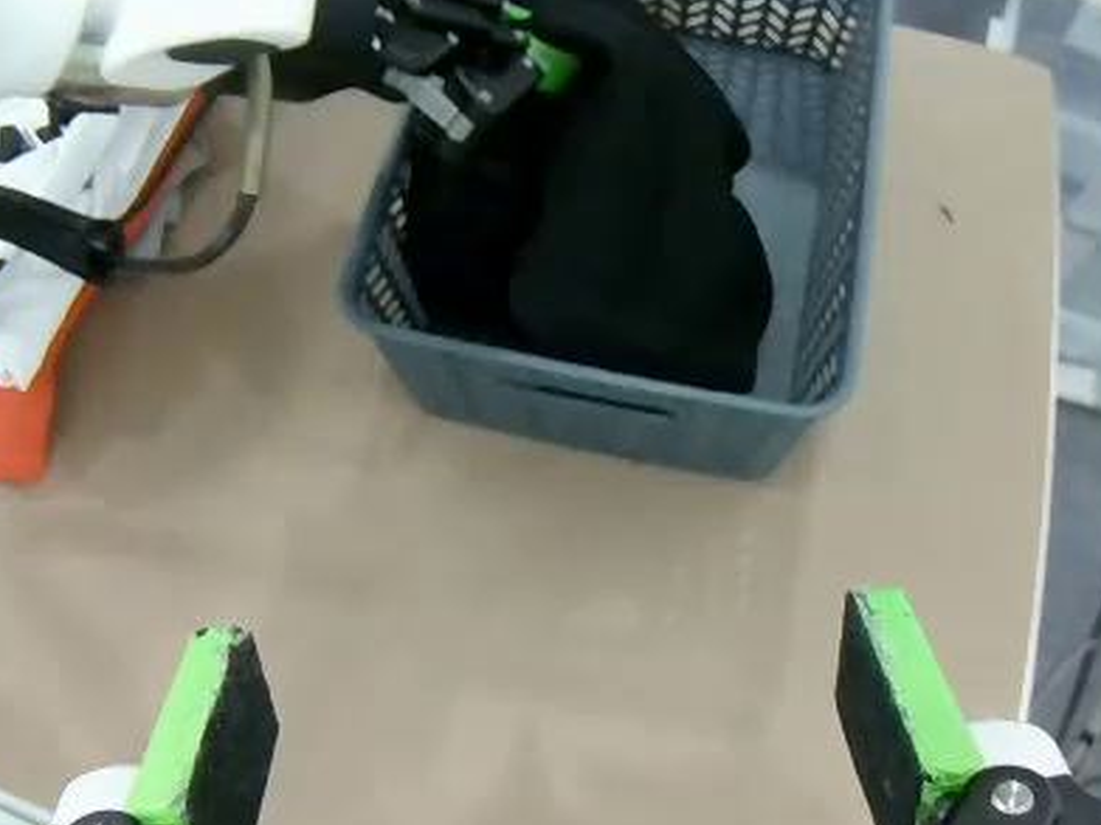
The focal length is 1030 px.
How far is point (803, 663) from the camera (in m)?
0.492
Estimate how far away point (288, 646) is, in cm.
49.4
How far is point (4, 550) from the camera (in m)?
0.508
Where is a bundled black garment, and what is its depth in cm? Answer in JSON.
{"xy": [589, 240], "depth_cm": 42.4}
